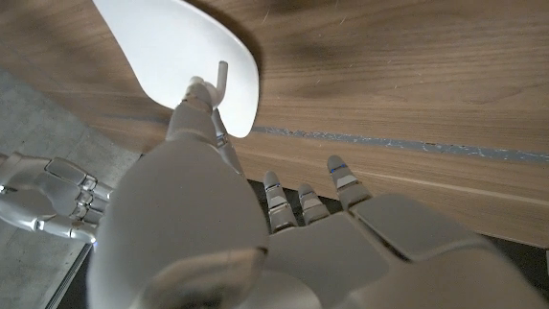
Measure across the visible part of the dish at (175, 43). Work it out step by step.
True size ≈ 21.3 cm
Edge pixels: (102, 18), (257, 95)
Size in the image = sqrt((257 - 102)^2 + (95 - 18)^2) = 173 px
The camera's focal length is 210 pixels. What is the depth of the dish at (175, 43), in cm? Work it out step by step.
Distance from the camera = focal length * true size / size in the image = 210 * 21.3 / 173 = 25.9 cm
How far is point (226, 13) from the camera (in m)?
0.225
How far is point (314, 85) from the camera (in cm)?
26.4
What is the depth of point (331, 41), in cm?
21.0
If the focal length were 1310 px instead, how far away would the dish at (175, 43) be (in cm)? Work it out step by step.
Distance from the camera = focal length * true size / size in the image = 1310 * 21.3 / 173 = 161.3 cm
